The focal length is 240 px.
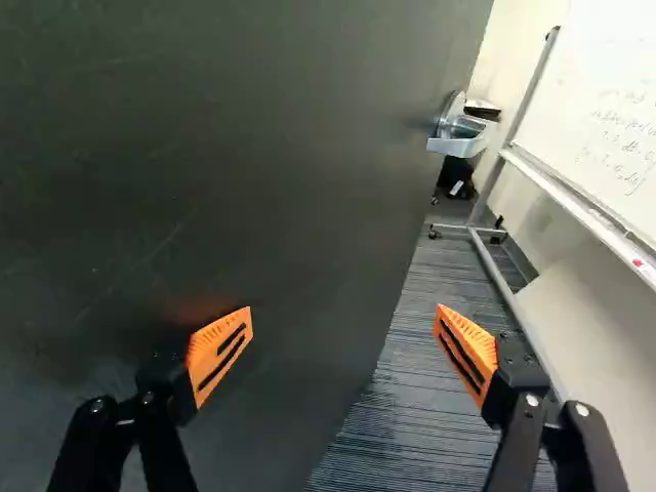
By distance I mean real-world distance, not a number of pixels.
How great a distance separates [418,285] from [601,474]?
1.470 meters

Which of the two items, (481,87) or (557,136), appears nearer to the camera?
(557,136)

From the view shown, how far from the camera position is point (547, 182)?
1.063 m

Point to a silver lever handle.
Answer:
[459,132]

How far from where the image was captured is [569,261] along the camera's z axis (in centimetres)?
113.5

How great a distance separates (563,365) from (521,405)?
1.325 metres

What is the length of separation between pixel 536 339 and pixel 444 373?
1.591ft

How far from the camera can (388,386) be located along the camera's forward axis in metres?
1.030

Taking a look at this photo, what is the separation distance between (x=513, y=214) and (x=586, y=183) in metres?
0.937

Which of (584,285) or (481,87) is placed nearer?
(584,285)

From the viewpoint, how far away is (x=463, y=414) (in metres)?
0.965

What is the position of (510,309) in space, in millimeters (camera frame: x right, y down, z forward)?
(977, 292, 1364)

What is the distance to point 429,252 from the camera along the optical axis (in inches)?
68.29

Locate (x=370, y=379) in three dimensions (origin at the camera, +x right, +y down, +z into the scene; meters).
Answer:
(0.144, 0.526, 1.046)

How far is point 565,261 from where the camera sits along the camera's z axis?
1157mm

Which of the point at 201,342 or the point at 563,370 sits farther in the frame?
the point at 563,370

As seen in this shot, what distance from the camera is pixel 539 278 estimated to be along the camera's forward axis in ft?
4.186

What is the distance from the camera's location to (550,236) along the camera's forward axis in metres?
1.415
